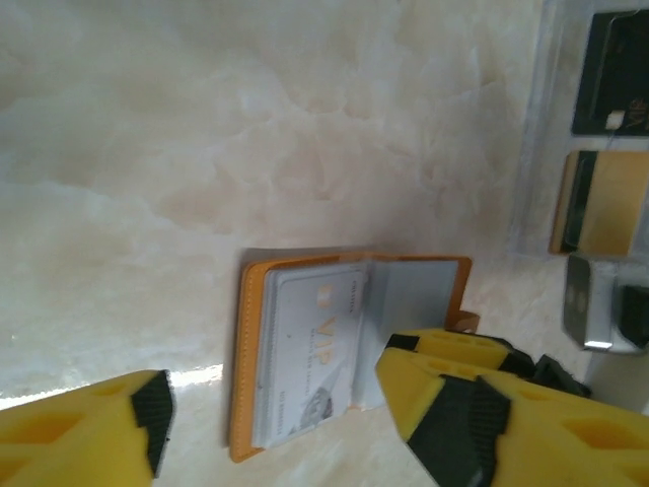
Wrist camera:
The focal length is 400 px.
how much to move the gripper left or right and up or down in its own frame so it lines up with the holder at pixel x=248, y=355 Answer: 1.3 inches left and 2.3 inches down
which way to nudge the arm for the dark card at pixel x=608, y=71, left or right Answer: right
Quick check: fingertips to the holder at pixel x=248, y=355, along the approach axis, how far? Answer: 3.1 inches
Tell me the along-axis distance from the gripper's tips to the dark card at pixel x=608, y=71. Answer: 10.0 inches
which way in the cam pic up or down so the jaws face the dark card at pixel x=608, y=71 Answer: up
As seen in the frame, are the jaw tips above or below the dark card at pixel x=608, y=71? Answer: below
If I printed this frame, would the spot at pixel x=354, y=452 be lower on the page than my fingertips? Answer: yes
